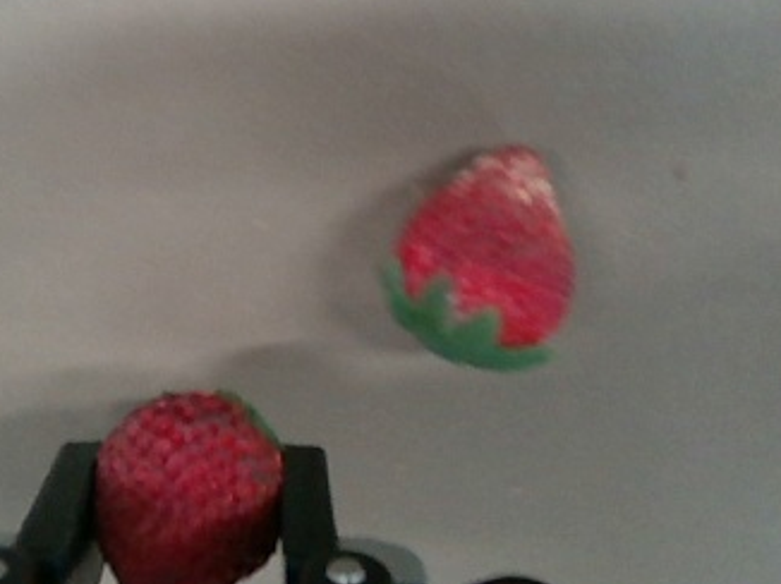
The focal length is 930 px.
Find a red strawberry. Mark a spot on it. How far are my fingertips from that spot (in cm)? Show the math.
Where the fingertips would meet: at (196, 501), depth ≈ 16.4 cm
Red strawberry: at (190, 470), depth ≈ 13.9 cm
Ahead = object depth - fingertip depth = 13.9 - 16.4 = -2.5 cm
Right of the fingertips ≈ 0.1 cm
Down from the fingertips ≈ -1.4 cm
Total distance = √(ahead² + right² + down²) = √((-2.5)² + 0.1² + (-1.4)²) = 2.9 cm
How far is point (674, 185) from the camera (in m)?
0.169
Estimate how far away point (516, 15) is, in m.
0.160
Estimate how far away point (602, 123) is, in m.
0.165
